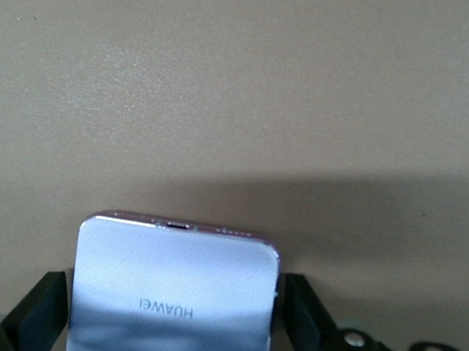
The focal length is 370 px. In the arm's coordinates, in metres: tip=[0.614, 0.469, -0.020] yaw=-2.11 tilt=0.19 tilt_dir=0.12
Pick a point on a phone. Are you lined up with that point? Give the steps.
Phone: at (173, 276)
Going straight down, the gripper lands at: (179, 283)
Offset right in the image ≈ 0.004 m
Offset up in the image ≈ 0.013 m
Image right, in the arm's axes = (cos(yaw), sin(yaw)) = (cos(-2.11), sin(-2.11)) = (-0.513, -0.858)
Image up, in the arm's axes = (-sin(yaw), cos(yaw)) = (0.858, -0.513)
Move = offset right · image right + offset up · image up = 0.004 · (-0.513, -0.858) + 0.013 · (0.858, -0.513) = (0.009, -0.010) m
Goal = tip + move = (0.614, 0.469) + (0.009, -0.010) = (0.623, 0.459) m
Length of the move = √(0.009² + (-0.010)²) = 0.013 m
Lined up (within 0.02 m)? 0.013 < 0.02, so yes
